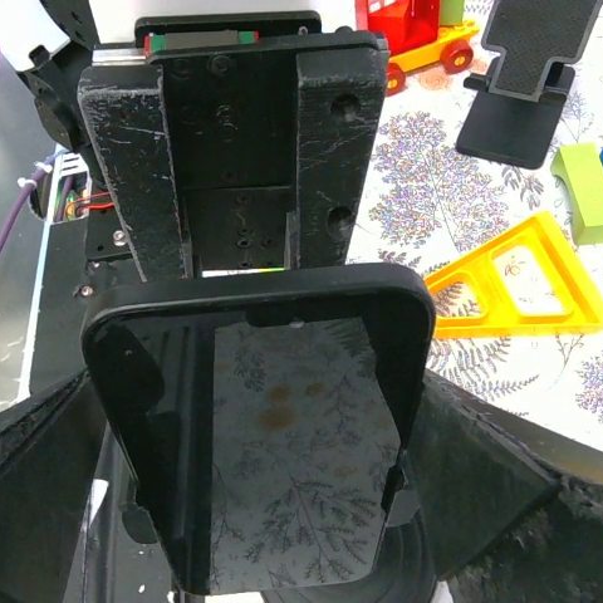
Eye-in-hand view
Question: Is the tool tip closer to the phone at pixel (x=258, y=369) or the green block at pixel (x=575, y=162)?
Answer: The phone.

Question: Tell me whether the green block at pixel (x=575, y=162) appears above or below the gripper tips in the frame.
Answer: Above.

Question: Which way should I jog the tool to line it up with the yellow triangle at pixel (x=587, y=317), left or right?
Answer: Right.

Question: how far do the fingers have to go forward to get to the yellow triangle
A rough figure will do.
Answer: About 15 centimetres.

